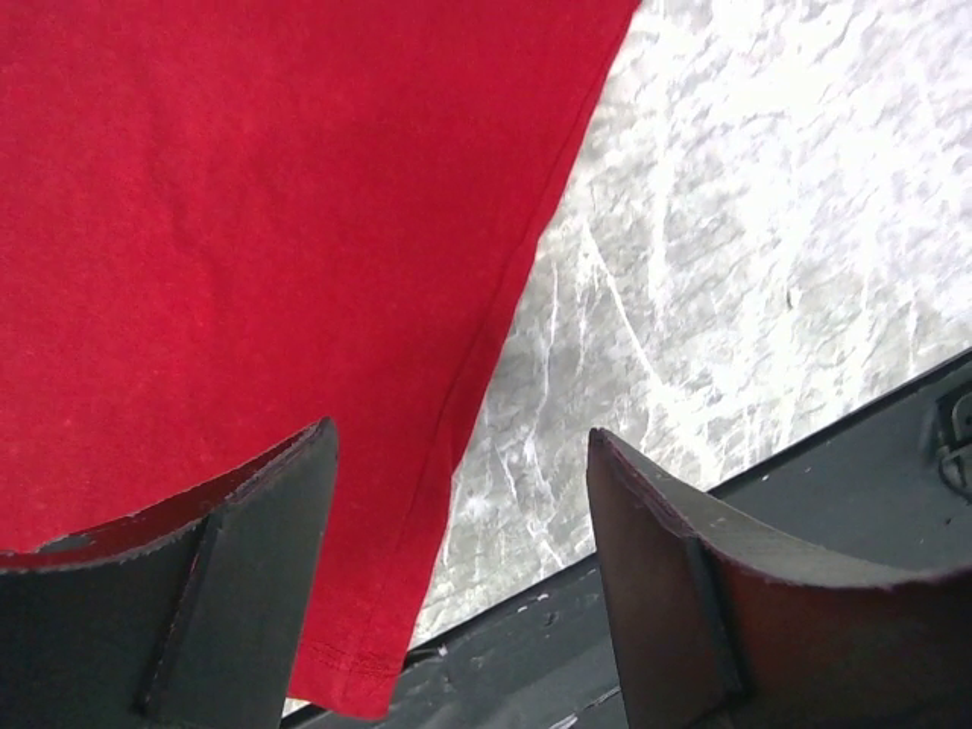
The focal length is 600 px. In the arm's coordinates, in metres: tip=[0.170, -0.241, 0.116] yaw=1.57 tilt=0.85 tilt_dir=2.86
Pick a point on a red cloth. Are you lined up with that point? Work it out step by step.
Red cloth: at (278, 205)
Spot straight below the gripper: (395, 392)
Offset right in the picture ≈ -0.045 m
Offset up in the picture ≈ 0.074 m
Picture right, in the arm's axes = (cos(yaw), sin(yaw)) = (cos(1.57), sin(1.57)) = (0.001, 1.000)
Picture up, in the arm's axes = (-sin(yaw), cos(yaw)) = (-1.000, 0.001)
Move = offset right × picture right + offset up × picture up = -0.045 × (0.001, 1.000) + 0.074 × (-1.000, 0.001) = (-0.074, -0.045) m
Goal = tip + move = (0.170, -0.241) + (-0.074, -0.045) = (0.096, -0.286) m
Length of the move = √((-0.074)² + (-0.045)²) = 0.087 m
Lined up (within 0.02 m)? 0.087 ≥ 0.02, so no
